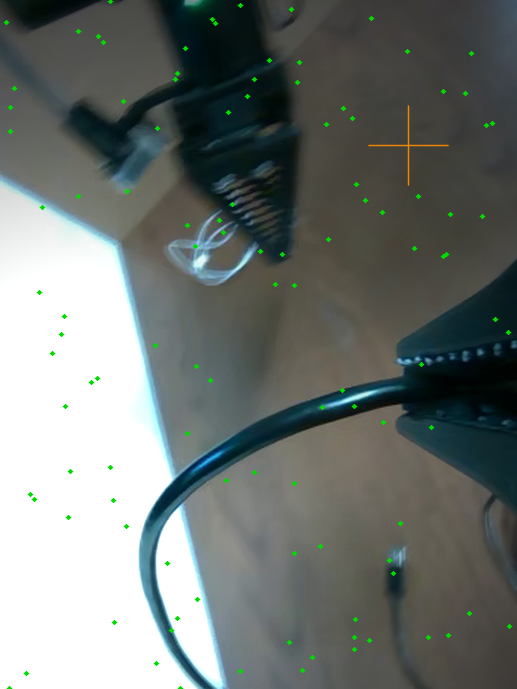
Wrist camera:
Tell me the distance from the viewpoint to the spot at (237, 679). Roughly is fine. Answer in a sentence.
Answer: It's roughly 476 mm from the lens.
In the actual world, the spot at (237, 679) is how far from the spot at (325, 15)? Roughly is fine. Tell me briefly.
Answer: 967 mm
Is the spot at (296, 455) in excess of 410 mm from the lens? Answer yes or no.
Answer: Yes.
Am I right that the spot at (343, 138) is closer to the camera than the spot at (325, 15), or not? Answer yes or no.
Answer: Yes.
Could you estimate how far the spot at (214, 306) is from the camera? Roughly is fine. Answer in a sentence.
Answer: It's 725 mm away.
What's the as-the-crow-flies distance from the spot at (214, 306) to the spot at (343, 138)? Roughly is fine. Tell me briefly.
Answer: Estimated: 299 mm.
